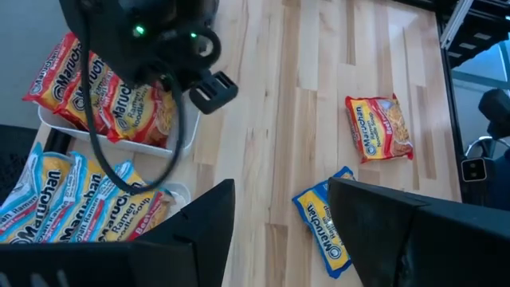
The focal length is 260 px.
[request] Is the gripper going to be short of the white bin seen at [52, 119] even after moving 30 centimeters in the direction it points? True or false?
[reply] false
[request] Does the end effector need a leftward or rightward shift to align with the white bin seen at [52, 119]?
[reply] left
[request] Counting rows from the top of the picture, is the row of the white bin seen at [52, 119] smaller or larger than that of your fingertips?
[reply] smaller
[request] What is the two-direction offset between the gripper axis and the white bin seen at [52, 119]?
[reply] left by 27.0 centimeters and down by 2.4 centimeters
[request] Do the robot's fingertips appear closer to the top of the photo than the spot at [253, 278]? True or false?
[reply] true
